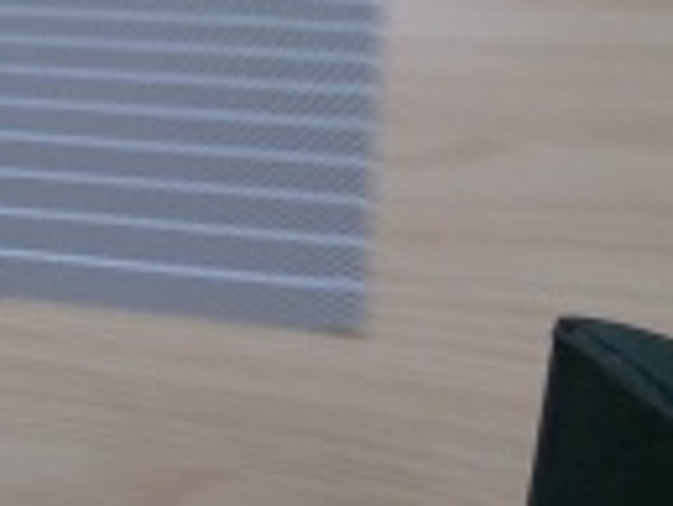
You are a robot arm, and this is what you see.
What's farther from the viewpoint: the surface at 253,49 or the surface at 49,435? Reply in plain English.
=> The surface at 253,49 is the farther one.
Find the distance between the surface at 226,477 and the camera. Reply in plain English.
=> I'd estimate 20.2 centimetres.
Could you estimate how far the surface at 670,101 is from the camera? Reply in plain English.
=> I'd estimate 28.5 centimetres.
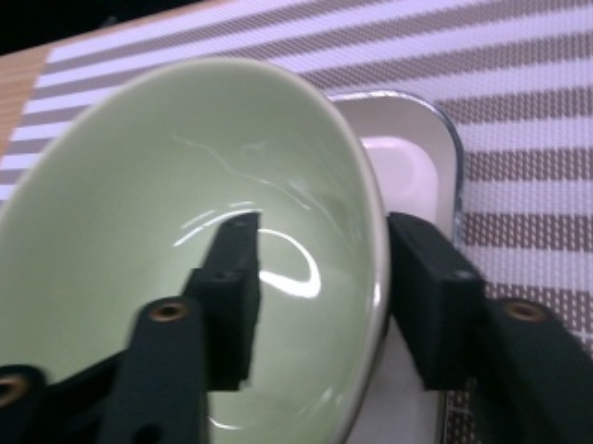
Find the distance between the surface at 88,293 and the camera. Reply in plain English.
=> I'd estimate 13.2 centimetres.
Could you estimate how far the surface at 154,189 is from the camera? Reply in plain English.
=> I'd estimate 13.4 centimetres.
